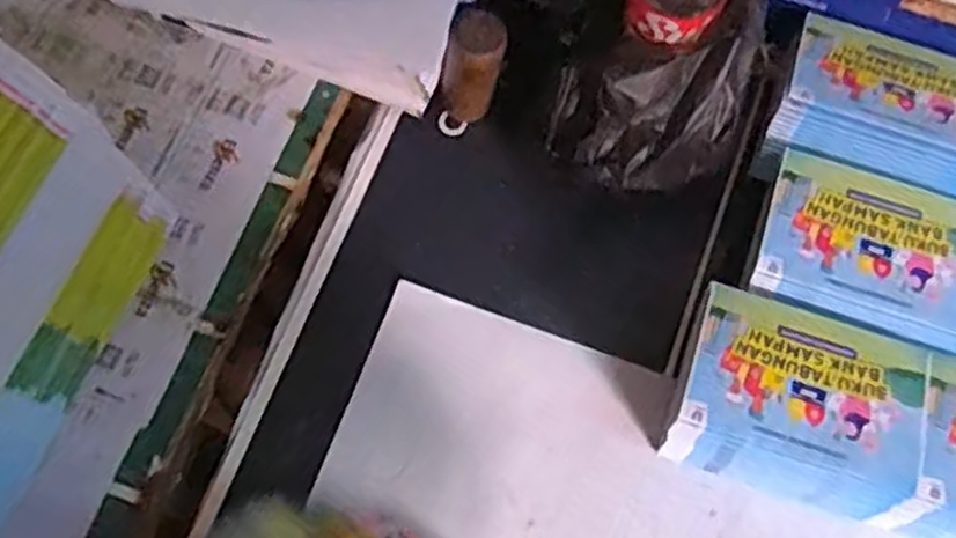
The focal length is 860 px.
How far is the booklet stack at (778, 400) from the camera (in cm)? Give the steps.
Endpoints: (681, 374), (923, 452)
True size: about 17.5 cm
Apparent size = sqrt((923 - 681)^2 + (452 - 374)^2) = 254 px
Distance = focal length * true size / apparent size = 860 * 17.5 / 254 = 59.3 cm
